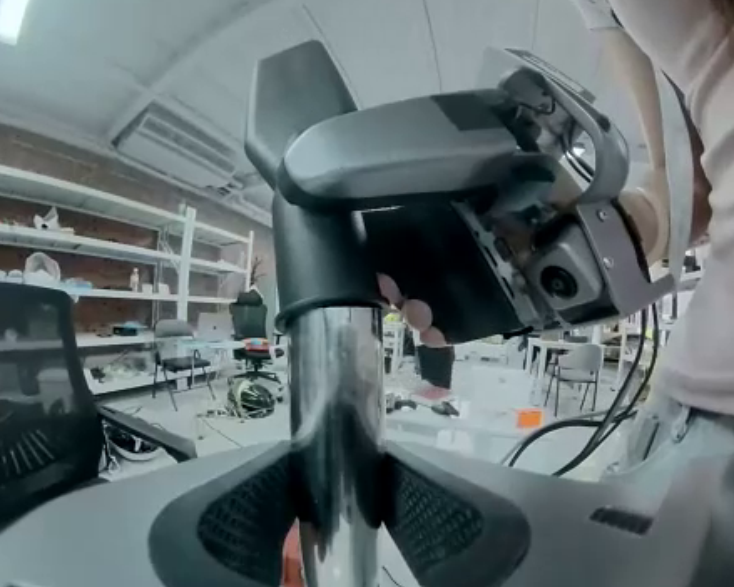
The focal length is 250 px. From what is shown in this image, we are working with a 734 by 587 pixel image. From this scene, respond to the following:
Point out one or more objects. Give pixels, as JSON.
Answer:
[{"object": "chrome vacuum wand", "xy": [335, 465]}]

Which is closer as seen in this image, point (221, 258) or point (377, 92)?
point (377, 92)

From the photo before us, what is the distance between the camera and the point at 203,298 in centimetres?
275.5

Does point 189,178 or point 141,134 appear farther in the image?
point 189,178

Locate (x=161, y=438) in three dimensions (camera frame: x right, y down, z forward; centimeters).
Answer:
(-47.3, 33.2, 41.9)

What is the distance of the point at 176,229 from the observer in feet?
8.958

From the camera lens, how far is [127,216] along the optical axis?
2.091 m

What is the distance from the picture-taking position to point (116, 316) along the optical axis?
2.063 meters

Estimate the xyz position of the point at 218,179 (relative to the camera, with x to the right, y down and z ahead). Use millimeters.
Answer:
(-1987, -1613, 3023)

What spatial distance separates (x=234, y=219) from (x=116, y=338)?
2.823 meters

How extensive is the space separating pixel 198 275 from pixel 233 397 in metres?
2.201

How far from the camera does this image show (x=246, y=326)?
3081 millimetres

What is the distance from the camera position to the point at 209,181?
9.946ft

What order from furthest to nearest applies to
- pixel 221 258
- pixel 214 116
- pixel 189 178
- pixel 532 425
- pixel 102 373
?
pixel 221 258, pixel 189 178, pixel 214 116, pixel 102 373, pixel 532 425

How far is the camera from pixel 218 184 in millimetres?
3145

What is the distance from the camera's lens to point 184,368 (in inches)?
77.59

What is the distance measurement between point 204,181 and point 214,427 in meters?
3.168

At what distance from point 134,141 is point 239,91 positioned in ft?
4.235
